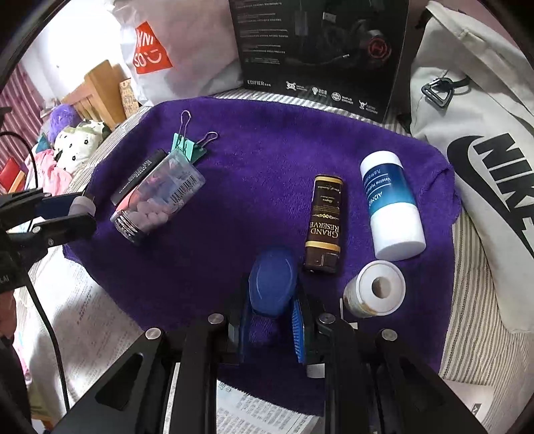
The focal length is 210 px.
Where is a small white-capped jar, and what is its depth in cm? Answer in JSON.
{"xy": [375, 294], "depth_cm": 9.3}
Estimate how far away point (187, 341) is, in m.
0.061
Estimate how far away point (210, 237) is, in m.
0.146
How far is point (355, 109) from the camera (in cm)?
21.0
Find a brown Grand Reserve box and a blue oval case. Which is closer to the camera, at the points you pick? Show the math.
Brown Grand Reserve box: pixel (323, 220), depth ≈ 13.4 cm
Blue oval case: pixel (272, 284), depth ≈ 9.6 cm
Compare the depths: 9.6 < 13.4
Closer: blue oval case
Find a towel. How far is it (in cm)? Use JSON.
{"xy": [253, 174], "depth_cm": 17.0}
